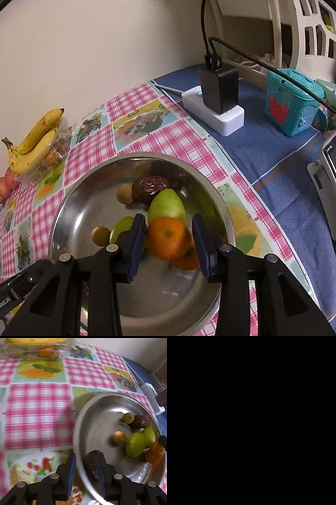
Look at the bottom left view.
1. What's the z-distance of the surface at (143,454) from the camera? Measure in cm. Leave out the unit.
22.7
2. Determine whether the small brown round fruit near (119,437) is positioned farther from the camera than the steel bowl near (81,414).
Yes
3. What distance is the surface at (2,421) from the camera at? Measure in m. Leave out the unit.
0.149
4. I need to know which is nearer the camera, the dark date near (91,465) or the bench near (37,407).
dark date
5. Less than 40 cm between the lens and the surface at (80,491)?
Yes
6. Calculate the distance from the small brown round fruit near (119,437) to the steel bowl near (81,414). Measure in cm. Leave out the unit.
8.5
